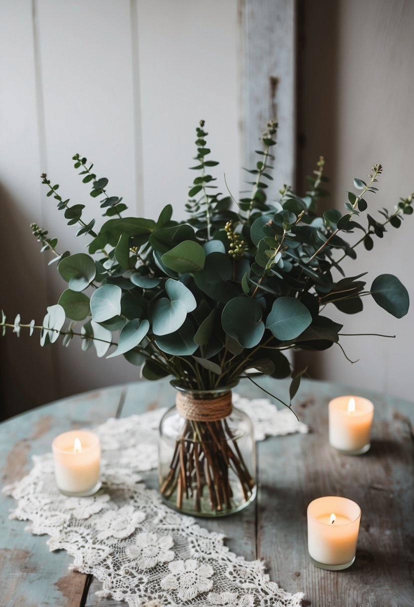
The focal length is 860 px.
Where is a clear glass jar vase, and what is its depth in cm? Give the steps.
Location: (206, 454)
Opposite edges: (201, 391), (211, 516)
Size in the image = √((211 − 201)² + (516 − 391)²) = 125 px
Physical size ≈ 16.6 cm
Distance from the camera = focal length × physical size ÷ size in the image = 860 × 16.6 ÷ 125 = 114.2 cm
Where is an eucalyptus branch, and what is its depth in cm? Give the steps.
Location: (262, 163)
Opposite edges: (248, 221), (273, 120)
Size in the image = √((273 − 248)² + (221 − 120)²) = 104 px
Physical size ≈ 13.7 cm
Distance from the camera = focal length × physical size ÷ size in the image = 860 × 13.7 ÷ 104 = 113.3 cm
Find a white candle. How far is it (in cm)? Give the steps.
Location: (332, 531)
Opposite edges: (331, 569), (334, 496)
Size in the image = √((334 − 331)² + (569 − 496)²) = 73 px
Physical size ≈ 8.8 cm
Distance from the camera = focal length × physical size ÷ size in the image = 860 × 8.8 ÷ 73 = 103.7 cm
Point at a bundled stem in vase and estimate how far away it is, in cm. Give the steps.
Location: (207, 466)
Opposite edges: (200, 511), (211, 421)
Size in the image = √((211 − 200)² + (511 − 421)²) = 91 px
Physical size ≈ 12.0 cm
Distance from the camera = focal length × physical size ÷ size in the image = 860 × 12.0 ÷ 91 = 113.4 cm
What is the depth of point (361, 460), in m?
1.262
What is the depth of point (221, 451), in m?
1.138
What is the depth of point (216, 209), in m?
1.167
